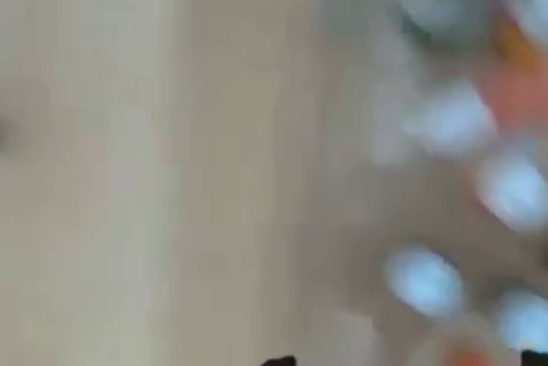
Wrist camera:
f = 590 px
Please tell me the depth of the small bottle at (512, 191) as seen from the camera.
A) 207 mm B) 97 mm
A
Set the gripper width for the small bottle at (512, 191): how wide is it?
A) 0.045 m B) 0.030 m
B
